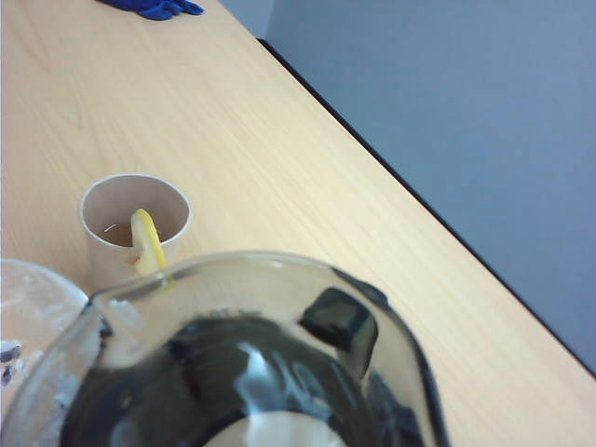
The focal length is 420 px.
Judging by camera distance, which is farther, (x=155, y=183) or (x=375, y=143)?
(x=375, y=143)

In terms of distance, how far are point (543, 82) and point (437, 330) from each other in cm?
135.7

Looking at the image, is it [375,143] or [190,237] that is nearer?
[190,237]

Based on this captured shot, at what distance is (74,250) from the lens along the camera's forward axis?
37.2cm

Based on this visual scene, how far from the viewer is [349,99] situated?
212.2 cm

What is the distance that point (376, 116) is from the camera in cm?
202.3

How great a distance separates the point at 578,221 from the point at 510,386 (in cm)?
130.6

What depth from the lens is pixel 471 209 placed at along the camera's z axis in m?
1.79

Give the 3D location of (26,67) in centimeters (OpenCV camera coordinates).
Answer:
(-33.8, -18.9, 51.7)

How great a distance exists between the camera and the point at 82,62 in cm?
56.4

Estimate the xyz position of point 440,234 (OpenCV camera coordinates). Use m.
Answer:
(0.189, 0.017, 0.586)

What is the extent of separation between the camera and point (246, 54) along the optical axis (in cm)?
74.6

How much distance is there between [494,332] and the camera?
1.614 feet

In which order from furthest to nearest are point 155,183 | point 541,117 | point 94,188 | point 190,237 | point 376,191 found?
point 541,117 > point 376,191 > point 190,237 > point 155,183 > point 94,188

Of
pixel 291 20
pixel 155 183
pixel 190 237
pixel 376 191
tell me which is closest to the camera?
pixel 155 183

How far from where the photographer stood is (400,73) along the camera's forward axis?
1855mm

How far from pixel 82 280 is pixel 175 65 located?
0.40 m

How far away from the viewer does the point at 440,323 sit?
47.3 cm

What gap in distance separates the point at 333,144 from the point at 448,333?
1.056ft

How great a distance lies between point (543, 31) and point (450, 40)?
0.34m

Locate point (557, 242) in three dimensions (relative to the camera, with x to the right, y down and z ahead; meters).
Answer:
(0.937, 0.075, 1.571)

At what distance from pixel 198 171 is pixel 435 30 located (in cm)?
152.9

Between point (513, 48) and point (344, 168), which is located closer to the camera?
point (344, 168)
